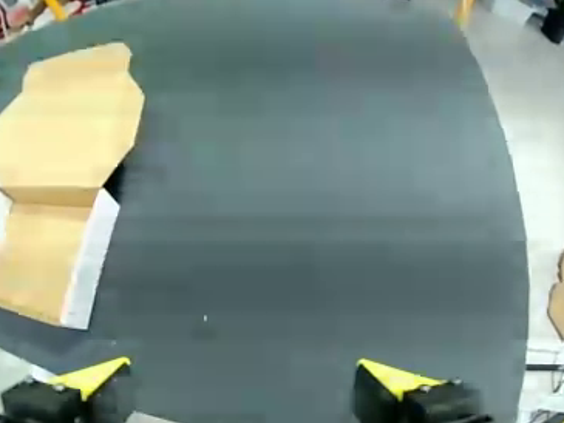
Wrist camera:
<question>The box at column 54, row 193 — depth? Measure in centimeters.</question>
<answer>31.1 cm</answer>
<question>When you look at this photo, can you tell me which of the two, point column 427, row 110 or point column 422, row 0, is positioned farther away from the camera that took it?</question>
<answer>point column 422, row 0</answer>
<question>Is point column 346, row 6 at less than 30 cm from the camera? (Y/N)</question>
<answer>N</answer>
<question>distance camera point column 269, row 318
Measure in centimeters.</question>
<answer>28.1 cm</answer>
<question>Give me the range from the camera to point column 362, row 34. Measure in centimeters.</question>
<answer>44.9 cm</answer>
<question>Is point column 368, row 300 at less than 50 cm from the camera? (Y/N)</question>
<answer>Y</answer>
<question>Camera-to-point column 468, row 281 range? Measure in centimeters.</question>
<answer>29.1 cm</answer>
